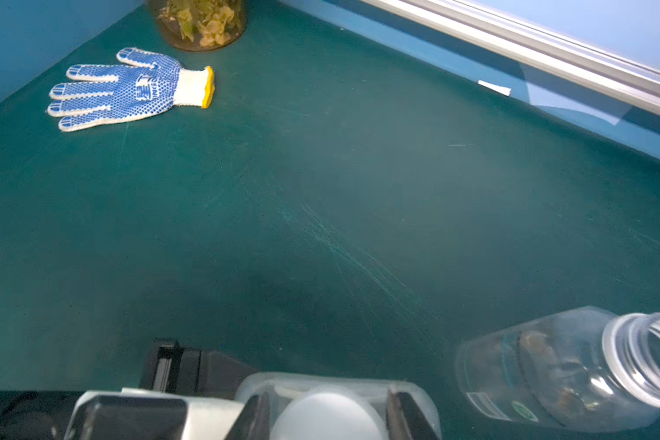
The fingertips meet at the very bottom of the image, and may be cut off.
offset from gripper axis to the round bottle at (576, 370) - right: 142 millimeters / down: 43 millimeters
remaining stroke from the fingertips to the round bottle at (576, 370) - 55 millimeters
